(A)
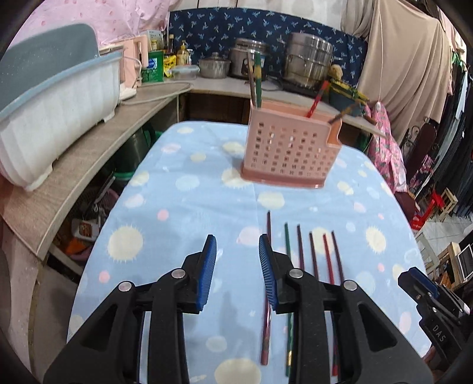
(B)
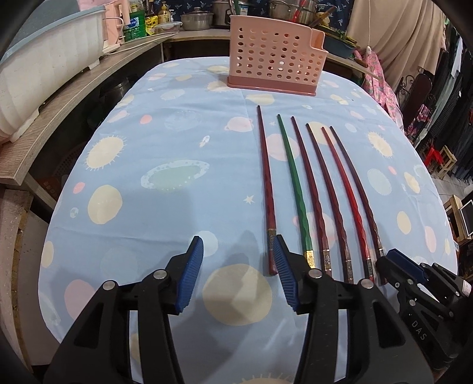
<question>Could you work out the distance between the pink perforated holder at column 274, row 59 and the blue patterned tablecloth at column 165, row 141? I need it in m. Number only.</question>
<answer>0.235</answer>
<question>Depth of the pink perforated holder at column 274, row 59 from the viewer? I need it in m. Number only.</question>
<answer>0.254</answer>
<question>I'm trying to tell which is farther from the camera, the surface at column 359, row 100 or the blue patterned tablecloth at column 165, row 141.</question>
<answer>surface at column 359, row 100</answer>
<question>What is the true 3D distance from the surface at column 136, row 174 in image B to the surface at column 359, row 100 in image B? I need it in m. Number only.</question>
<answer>0.526</answer>
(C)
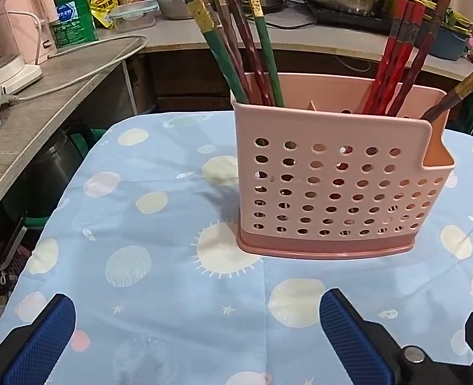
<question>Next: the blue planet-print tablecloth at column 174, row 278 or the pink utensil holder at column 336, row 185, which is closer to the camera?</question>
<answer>pink utensil holder</answer>
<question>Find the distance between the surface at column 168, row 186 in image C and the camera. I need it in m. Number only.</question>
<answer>0.338</answer>
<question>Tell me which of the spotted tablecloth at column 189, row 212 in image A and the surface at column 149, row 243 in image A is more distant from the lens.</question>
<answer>spotted tablecloth at column 189, row 212 in image A</answer>
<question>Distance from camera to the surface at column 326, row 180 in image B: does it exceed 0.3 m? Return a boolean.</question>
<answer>False</answer>
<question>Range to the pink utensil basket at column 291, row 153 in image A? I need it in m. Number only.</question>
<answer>0.309</answer>
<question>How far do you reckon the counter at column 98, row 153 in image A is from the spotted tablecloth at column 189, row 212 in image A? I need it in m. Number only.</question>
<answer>0.221</answer>
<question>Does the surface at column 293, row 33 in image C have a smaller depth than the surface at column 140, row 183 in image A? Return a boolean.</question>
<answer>False</answer>
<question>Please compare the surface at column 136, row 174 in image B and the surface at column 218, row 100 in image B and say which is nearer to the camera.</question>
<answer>surface at column 136, row 174 in image B</answer>
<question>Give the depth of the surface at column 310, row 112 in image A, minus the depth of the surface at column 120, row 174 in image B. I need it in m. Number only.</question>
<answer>0.123</answer>
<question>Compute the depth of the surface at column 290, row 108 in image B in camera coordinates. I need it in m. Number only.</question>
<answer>0.269</answer>
